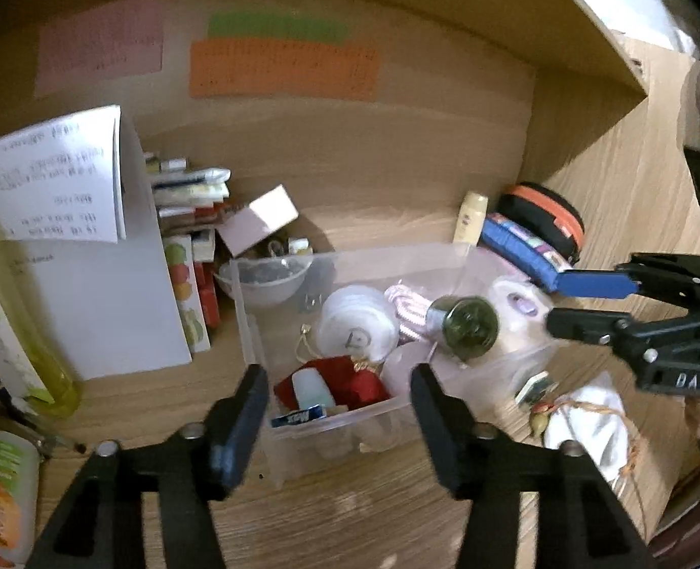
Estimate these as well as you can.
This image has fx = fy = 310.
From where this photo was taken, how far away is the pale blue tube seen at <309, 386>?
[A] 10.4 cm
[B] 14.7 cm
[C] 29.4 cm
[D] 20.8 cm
D
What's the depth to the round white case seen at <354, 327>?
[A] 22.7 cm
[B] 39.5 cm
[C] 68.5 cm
A
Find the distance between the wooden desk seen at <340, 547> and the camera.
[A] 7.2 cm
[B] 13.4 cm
B
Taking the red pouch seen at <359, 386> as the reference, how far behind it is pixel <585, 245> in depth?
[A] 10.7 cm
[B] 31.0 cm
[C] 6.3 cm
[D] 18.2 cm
D
